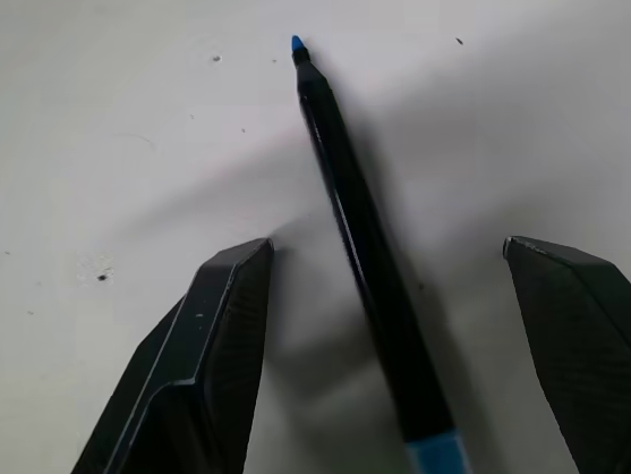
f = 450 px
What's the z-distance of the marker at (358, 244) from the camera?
~10.6 centimeters

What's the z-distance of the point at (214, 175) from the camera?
~12.0 centimeters

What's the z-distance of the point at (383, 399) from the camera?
~10.2 centimeters

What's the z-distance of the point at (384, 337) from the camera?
~10.0 centimeters

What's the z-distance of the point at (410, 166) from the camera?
~12.0 centimeters

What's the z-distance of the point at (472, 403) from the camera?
~9.9 centimeters

